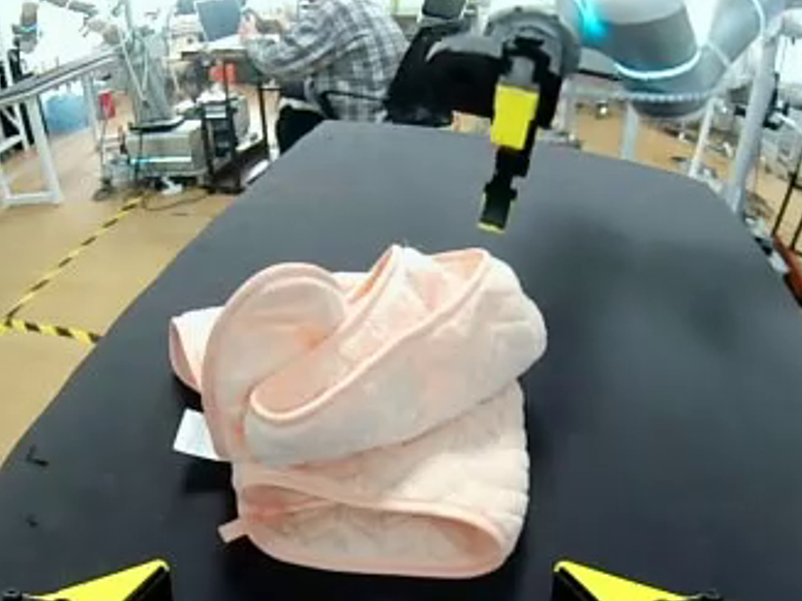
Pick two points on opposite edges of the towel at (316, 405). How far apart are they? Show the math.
Physical span ≈ 17.1 cm
Opposite edges: (203, 399), (524, 417)
Apparent span = sqrt((524 - 203)^2 + (417 - 399)^2) = 322 px
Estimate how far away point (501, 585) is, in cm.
25.2
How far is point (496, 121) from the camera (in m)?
0.29
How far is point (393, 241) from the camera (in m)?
0.51
